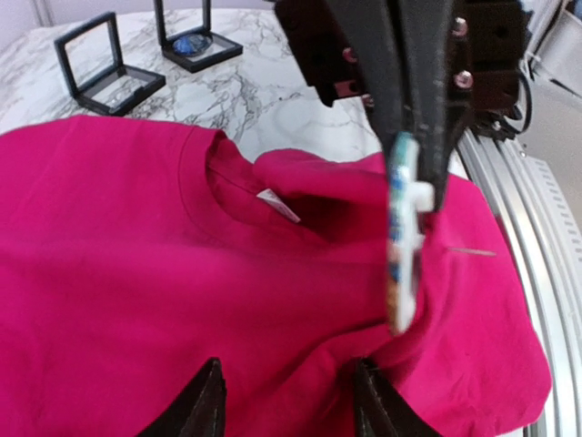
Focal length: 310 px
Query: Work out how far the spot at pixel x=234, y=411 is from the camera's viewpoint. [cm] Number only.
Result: 11.8
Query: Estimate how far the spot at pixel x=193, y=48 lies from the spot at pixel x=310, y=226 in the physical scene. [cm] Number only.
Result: 25.1
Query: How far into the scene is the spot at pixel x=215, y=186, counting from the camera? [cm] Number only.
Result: 19.6
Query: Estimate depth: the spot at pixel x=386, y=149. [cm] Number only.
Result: 6.7
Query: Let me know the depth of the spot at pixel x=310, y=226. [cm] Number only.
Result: 17.7
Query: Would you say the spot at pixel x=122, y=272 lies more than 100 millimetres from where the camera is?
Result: Yes.
